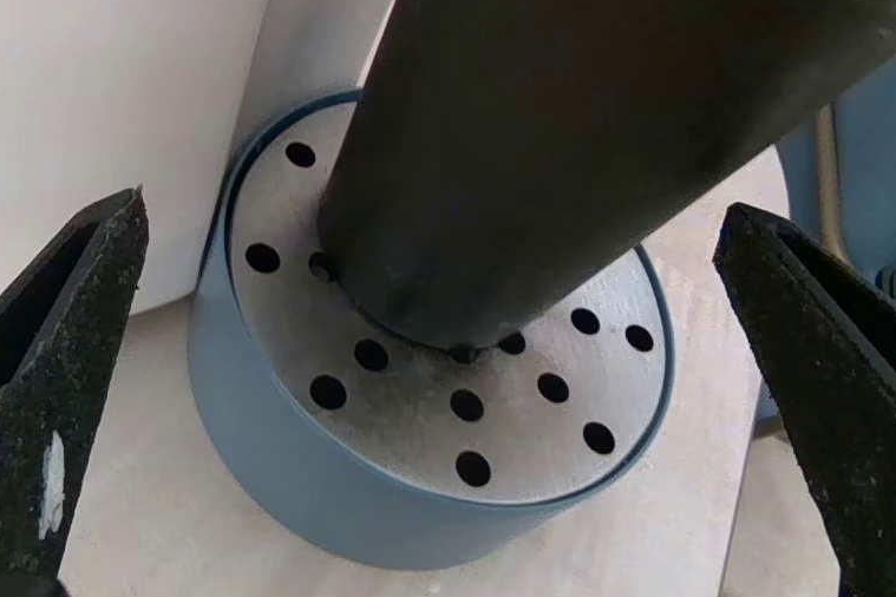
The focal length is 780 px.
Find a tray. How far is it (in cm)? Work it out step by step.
Location: (318, 472)
Edges: (206, 246), (621, 477)
Size in pixels = sqrt((621 - 206)^2 + (477 - 246)^2) = 475 px
True size ≈ 10.7 cm
Distance from the camera = focal length * true size / size in pixels = 780 * 10.7 / 475 = 17.6 cm
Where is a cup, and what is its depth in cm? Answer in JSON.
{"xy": [613, 73], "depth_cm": 10.4}
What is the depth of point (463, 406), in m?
0.171
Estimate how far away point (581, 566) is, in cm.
21.1
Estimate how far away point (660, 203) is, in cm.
12.8
